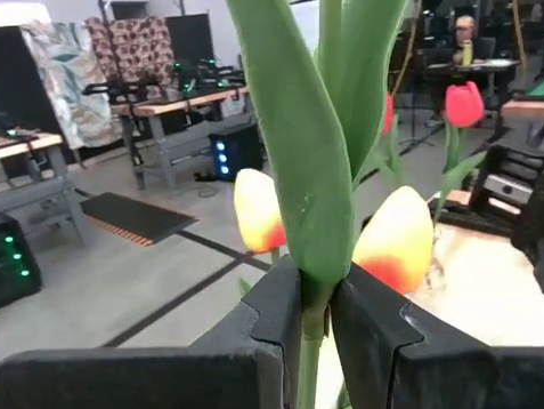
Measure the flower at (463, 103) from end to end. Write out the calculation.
Actual size ≈ 4.3 cm
Edge pixels: (459, 86), (469, 126)
Size in pixels = √((469 − 459)² + (126 − 86)²) = 41 px
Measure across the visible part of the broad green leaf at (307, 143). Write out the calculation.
Actual size ≈ 1.6 cm
Edge pixels: (268, 154), (342, 135)
Size in pixels = √((342 − 268)² + (154 − 135)²) = 76 px
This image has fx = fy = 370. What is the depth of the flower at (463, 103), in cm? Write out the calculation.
Depth = focal length × actual size ÷ size in pixels = 370 × 4.3 ÷ 41 = 38.8 cm
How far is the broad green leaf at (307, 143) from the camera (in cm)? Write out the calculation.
Depth = focal length × actual size ÷ size in pixels = 370 × 1.6 ÷ 76 = 7.8 cm
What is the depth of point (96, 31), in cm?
411.1
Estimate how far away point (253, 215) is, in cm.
19.3
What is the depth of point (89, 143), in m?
4.51
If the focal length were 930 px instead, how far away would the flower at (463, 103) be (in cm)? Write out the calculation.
Depth = focal length × actual size ÷ size in pixels = 930 × 4.3 ÷ 41 = 97.5 cm
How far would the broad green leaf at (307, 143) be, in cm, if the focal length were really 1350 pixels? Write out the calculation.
Depth = focal length × actual size ÷ size in pixels = 1350 × 1.6 ÷ 76 = 28.4 cm
